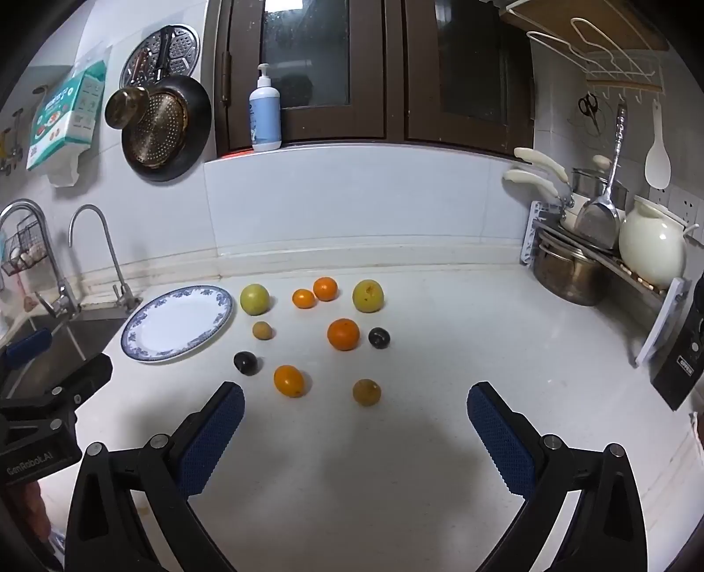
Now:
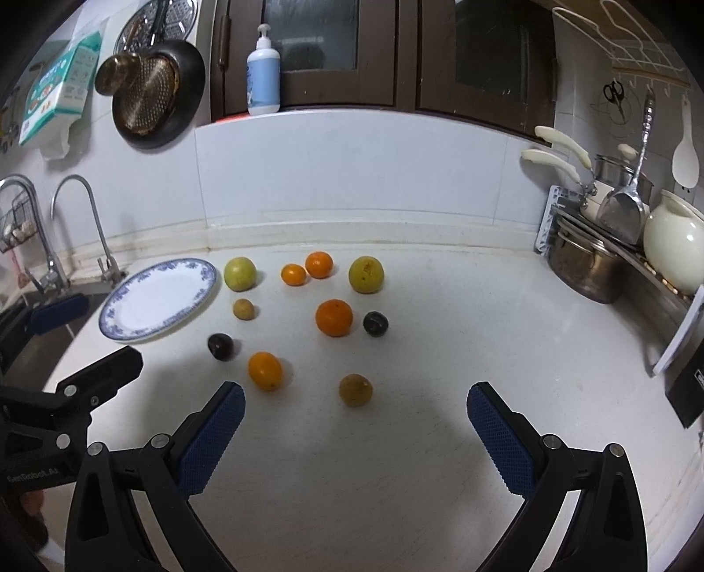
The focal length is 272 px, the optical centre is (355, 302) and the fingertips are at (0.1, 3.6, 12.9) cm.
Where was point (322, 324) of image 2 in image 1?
[333, 340]
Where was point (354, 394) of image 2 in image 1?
[366, 395]
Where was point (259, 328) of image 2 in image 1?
[277, 346]
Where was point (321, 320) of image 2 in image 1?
[333, 337]
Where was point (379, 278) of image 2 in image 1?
[380, 298]
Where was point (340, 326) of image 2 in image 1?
[349, 341]
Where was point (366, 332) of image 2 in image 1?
[371, 345]
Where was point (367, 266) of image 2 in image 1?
[369, 288]
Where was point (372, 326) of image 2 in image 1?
[376, 339]
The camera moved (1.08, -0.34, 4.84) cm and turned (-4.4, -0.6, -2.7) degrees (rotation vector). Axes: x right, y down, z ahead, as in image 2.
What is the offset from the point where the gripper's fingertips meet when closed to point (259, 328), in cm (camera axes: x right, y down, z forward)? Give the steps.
Same point in image 1: (277, 346)
Lens distortion: too large to triangulate
Estimated depth ≈ 30.5 cm
Right of the camera ≈ -11.3 cm
Down from the camera ≈ 3.0 cm
From the fingertips = (right, down, depth) − fingertips = (-11.3, 3.0, 30.5) − (0.1, 3.6, 12.9) = (-11.4, -0.6, 17.6) cm
Would closing now pinch that exact spot? no
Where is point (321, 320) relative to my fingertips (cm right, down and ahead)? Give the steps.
Same point in image 1: (333, 337)
Lens distortion: small
Without the rotation = (333, 337) rotated by (4.4, 0.6, 2.7) degrees = (335, 315)
Disparity in x = 335 − 321 = 14 px
Pixels from centre = 335 − 355 = -20 px
Depth = (focal length × move right − pixels from centre × move ahead) ÷ disparity = (272 × 1.08 − (-20) × 4.84) ÷ 14 = (293.76 − (-96.8)) ÷ 14 = 390.56 ÷ 14 = 27.9 cm
Right of the camera = (x − centre x) × depth ÷ focal length = (321 − 355) × 27.9 ÷ 272 = -3.5 cm
Down from the camera = (y − centre y) × depth ÷ focal length = (320 − 302) × 27.9 ÷ 272 = 1.8 cm
From the fingertips = (right, down, depth) − fingertips = (-3.5, 1.8, 27.9) − (0.1, 3.6, 12.9) = (-3.6, -1.8, 15.0) cm
Would closing now pinch that exact spot? no
